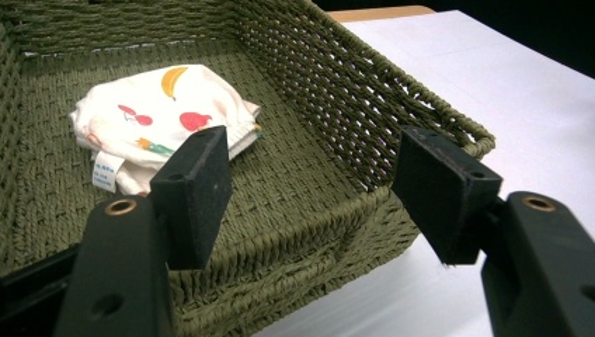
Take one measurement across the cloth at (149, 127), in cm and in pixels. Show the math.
Physical size: about 13.3 cm
Endpoints: (92, 150), (237, 93)
Size in the image = sqrt((237 - 92)^2 + (150 - 93)^2) = 156 px
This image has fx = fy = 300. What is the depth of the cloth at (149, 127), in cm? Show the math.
Depth = focal length * physical size / size in the image = 300 * 13.3 / 156 = 25.6 cm
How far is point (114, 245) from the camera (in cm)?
6.2
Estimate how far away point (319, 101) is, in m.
0.291
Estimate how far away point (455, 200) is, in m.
0.081
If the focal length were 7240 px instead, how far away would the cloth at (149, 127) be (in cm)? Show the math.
Depth = focal length * physical size / size in the image = 7240 * 13.3 / 156 = 617.3 cm
